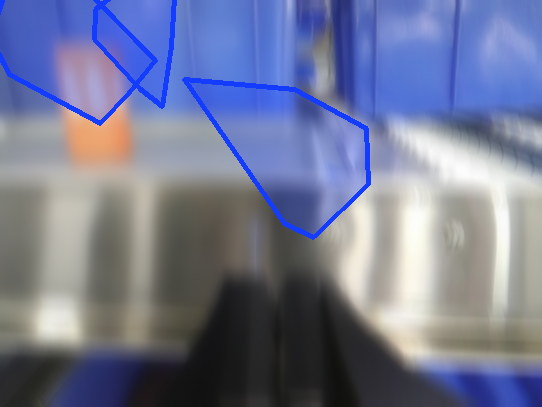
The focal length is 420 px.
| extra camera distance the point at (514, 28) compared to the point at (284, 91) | 0.093 m |
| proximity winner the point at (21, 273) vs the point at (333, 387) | the point at (333, 387) |
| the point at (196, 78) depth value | 0.439 m |
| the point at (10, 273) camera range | 0.217 m |
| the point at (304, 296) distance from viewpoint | 0.100 m |
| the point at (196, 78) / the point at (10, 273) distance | 0.279 m |
